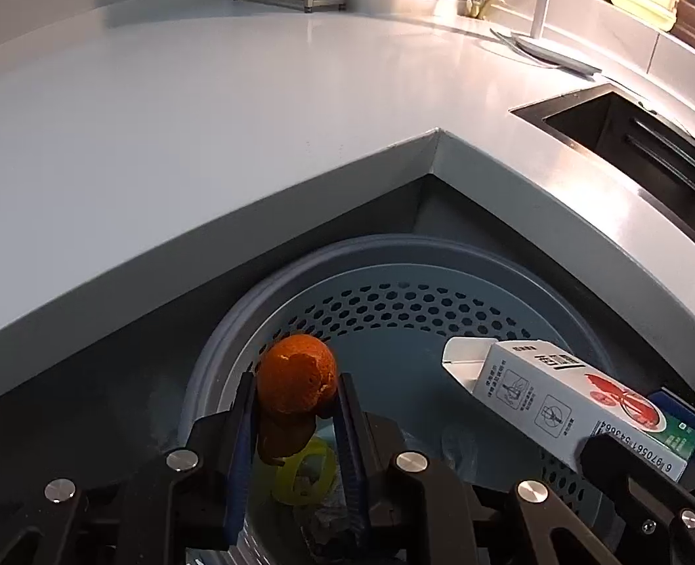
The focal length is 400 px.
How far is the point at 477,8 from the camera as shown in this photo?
0.640 m

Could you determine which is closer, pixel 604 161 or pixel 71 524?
pixel 71 524

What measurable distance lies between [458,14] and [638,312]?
72.5 cm

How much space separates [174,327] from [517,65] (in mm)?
497

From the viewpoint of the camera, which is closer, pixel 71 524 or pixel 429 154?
pixel 71 524

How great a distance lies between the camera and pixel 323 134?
22.9 centimetres

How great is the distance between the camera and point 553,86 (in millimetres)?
393

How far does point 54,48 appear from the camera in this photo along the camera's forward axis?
41.4 cm

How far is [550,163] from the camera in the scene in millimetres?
246

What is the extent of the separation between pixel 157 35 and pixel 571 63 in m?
0.583

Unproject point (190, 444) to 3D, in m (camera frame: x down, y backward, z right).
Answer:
(0.038, -0.083, -0.036)

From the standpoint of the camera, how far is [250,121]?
0.766 feet

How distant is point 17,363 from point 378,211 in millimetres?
240

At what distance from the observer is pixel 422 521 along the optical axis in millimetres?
64

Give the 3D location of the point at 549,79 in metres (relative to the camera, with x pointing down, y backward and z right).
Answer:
(-0.253, -0.418, 0.265)

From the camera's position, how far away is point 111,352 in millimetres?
181

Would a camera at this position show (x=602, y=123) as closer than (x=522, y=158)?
No

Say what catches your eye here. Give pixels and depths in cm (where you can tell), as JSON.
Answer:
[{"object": "round grey trash bin", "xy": [401, 265], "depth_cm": 27.8}, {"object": "smooth white countertop", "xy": [100, 160], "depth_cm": 19.5}, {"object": "yellow scrap", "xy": [306, 478], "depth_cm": 34.6}, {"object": "dark sink", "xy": [644, 140]}]
